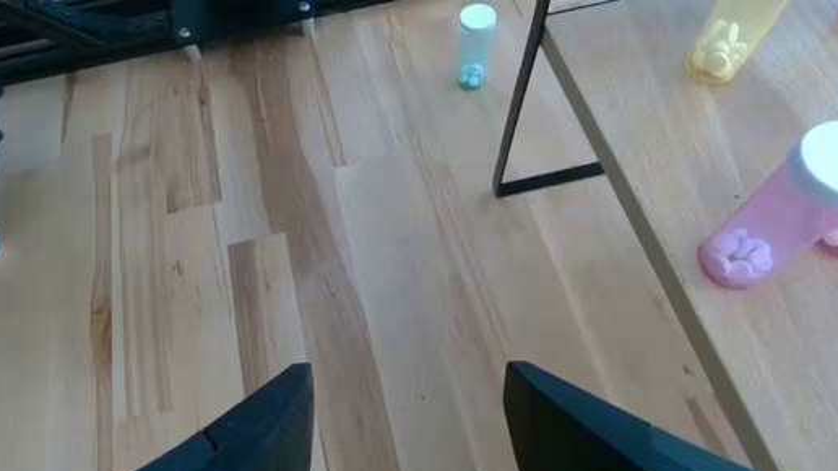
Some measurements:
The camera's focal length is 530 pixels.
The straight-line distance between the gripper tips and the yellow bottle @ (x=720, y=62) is 22 centimeters.
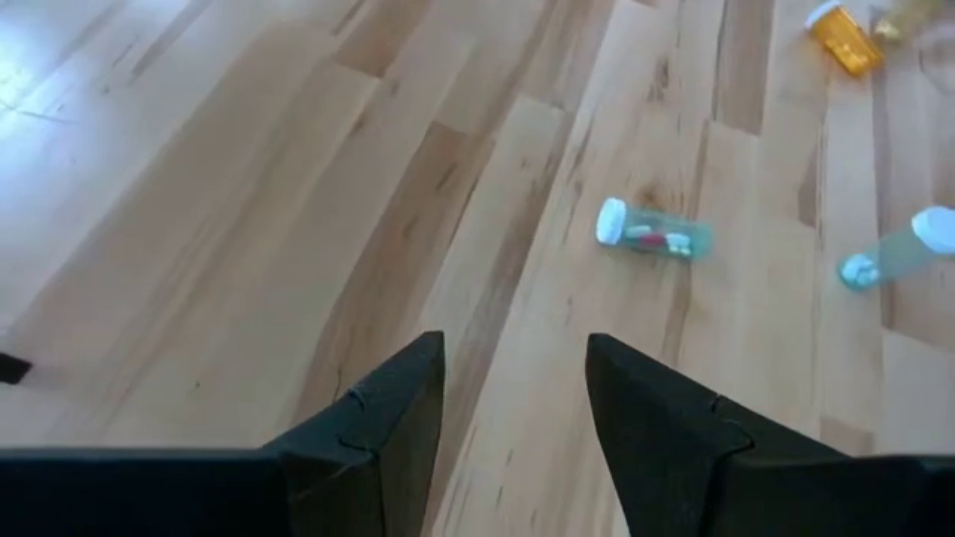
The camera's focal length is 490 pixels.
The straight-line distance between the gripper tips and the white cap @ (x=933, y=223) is 26 centimeters.
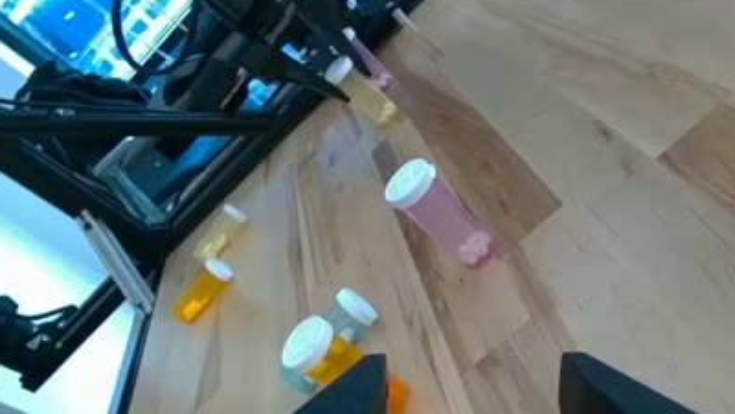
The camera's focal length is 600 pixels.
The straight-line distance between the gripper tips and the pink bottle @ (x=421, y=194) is 18 centimeters.
